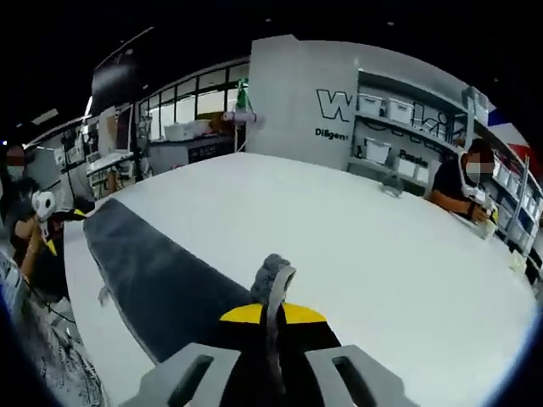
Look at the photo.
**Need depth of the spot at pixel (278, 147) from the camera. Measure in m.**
around 2.644 metres

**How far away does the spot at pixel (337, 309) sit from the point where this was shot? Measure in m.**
around 0.230 metres

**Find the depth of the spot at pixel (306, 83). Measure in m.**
around 2.070 metres

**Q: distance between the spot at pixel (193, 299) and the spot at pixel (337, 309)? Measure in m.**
around 0.208 metres

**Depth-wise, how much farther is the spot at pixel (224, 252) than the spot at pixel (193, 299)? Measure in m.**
around 0.112 metres

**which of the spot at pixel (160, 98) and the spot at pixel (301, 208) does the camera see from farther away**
the spot at pixel (160, 98)

